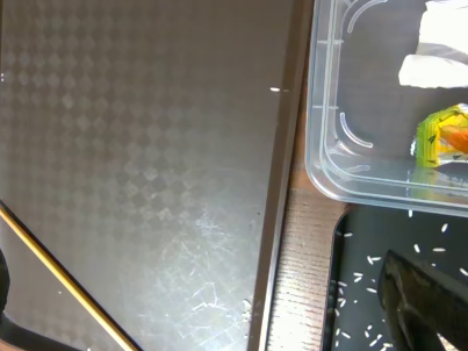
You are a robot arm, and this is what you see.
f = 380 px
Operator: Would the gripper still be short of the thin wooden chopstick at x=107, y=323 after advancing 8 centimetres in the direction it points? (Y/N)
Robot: Y
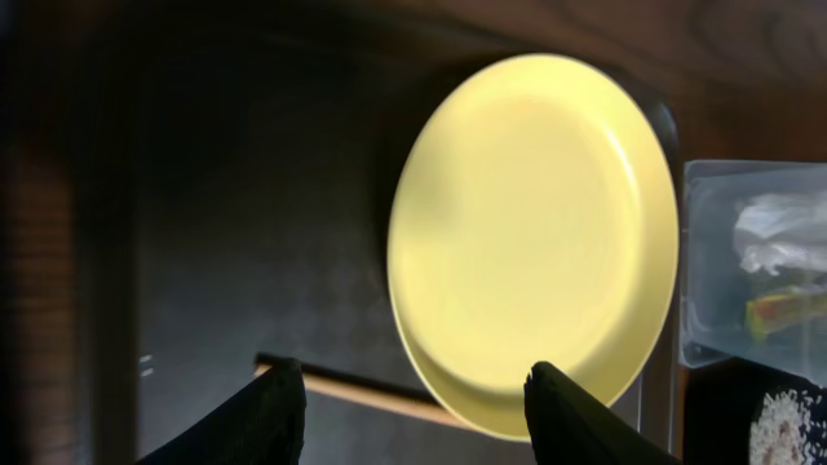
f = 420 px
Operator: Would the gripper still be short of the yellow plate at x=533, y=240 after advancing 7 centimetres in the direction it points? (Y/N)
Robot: Y
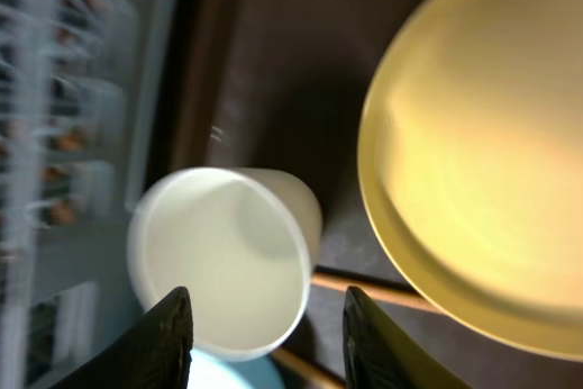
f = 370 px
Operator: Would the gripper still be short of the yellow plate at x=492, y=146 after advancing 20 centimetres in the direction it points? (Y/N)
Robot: N
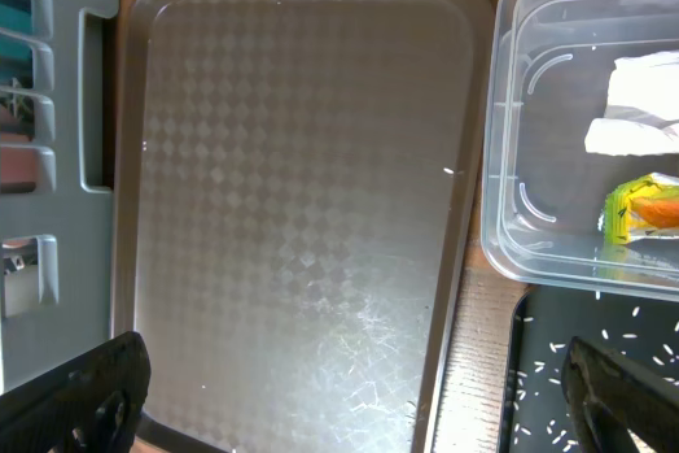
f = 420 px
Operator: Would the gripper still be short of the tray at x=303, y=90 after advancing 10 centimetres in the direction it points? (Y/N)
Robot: Y
